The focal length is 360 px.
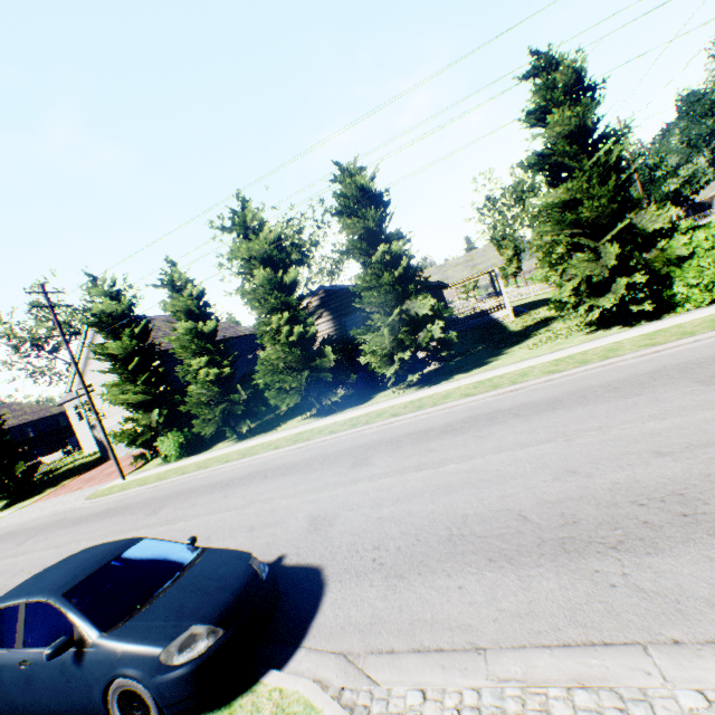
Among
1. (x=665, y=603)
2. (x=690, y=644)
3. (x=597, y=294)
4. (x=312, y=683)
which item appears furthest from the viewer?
(x=597, y=294)

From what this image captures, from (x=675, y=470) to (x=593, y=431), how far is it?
1900 millimetres

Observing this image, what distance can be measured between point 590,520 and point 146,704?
5556mm

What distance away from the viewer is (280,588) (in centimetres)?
570

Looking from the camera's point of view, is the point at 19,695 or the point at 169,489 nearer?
the point at 19,695

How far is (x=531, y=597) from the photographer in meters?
3.89

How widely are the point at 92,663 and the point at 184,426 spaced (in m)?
19.2

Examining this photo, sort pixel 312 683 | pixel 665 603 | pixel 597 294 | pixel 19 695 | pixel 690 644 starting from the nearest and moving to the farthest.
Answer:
pixel 690 644, pixel 665 603, pixel 312 683, pixel 19 695, pixel 597 294

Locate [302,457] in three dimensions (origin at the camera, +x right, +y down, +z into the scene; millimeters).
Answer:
(-1929, 3487, 12469)

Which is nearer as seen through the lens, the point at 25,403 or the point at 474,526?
the point at 474,526

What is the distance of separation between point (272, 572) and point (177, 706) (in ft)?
5.36

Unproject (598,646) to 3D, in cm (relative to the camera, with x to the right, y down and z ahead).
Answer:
(213, 255, 316)

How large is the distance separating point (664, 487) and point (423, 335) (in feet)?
36.7

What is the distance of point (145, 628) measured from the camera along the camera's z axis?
401 centimetres

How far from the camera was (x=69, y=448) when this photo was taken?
5216cm

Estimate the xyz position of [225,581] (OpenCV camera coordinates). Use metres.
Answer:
(-1.71, 2.90, 4.62)

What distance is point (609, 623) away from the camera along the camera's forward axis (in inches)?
130

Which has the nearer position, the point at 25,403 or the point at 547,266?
the point at 547,266

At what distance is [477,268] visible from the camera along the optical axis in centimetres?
2838

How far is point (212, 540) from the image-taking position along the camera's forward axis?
8.40 m

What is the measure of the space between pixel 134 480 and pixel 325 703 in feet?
65.5

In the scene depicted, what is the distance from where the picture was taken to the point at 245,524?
28.2ft

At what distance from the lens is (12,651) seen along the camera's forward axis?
4.41 m
